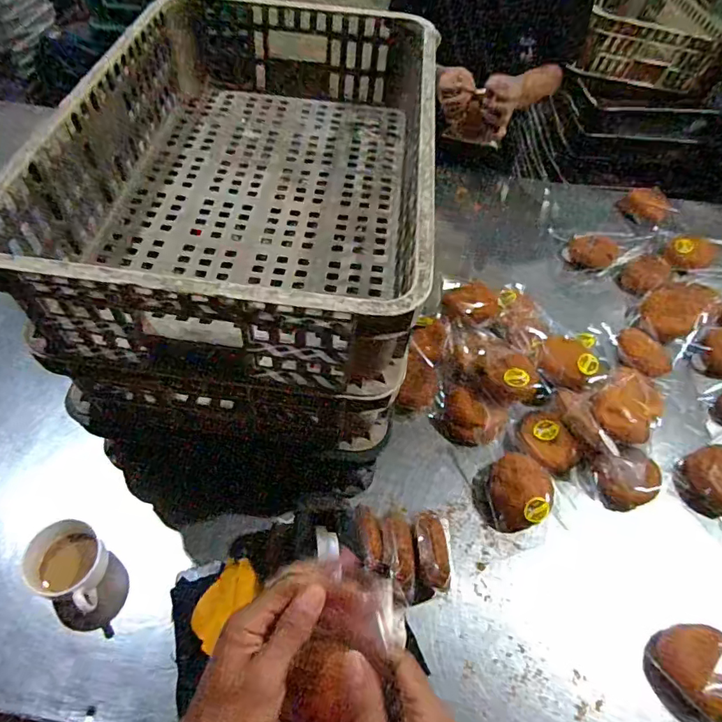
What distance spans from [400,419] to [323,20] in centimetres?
62.8

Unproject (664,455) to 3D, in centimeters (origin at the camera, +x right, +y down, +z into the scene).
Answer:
(46.9, 14.6, 78.8)

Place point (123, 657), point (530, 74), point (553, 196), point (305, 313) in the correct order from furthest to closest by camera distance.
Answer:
point (553, 196) → point (530, 74) → point (123, 657) → point (305, 313)

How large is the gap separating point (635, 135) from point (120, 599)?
1.58 metres

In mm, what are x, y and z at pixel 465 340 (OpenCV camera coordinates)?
(172, -34, 828)

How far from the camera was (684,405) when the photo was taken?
2.739ft

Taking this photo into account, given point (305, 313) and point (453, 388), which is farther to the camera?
point (453, 388)

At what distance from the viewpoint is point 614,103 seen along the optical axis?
138.1 cm

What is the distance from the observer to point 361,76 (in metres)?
0.81

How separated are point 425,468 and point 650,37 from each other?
50.50 inches

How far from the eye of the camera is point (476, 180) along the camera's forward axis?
3.468 ft

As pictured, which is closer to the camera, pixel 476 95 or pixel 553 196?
pixel 476 95

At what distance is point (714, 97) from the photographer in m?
1.32

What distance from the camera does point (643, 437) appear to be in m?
0.76

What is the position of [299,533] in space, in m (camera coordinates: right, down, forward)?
(-0.076, 0.211, 0.594)

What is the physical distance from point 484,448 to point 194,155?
61.9 centimetres

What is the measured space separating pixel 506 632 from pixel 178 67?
3.120ft

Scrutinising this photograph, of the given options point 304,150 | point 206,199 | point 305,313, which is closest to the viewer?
point 305,313

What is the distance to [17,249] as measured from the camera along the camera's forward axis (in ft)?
1.56

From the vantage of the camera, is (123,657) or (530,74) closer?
(123,657)

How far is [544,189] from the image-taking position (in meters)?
1.22

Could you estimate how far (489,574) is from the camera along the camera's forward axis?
666 mm

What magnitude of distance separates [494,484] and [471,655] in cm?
22.0
